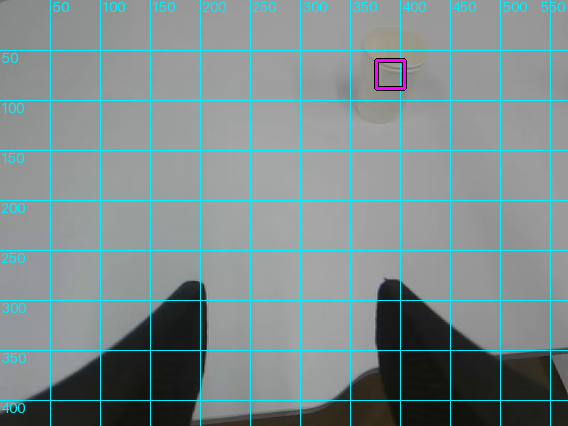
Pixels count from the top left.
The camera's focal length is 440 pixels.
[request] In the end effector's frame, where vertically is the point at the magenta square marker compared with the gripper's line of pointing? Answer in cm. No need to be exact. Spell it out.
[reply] three centimetres up
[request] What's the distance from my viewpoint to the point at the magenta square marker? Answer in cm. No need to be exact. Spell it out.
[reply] forty-five centimetres
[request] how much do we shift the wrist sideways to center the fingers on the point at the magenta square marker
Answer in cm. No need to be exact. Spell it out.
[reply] eleven centimetres right
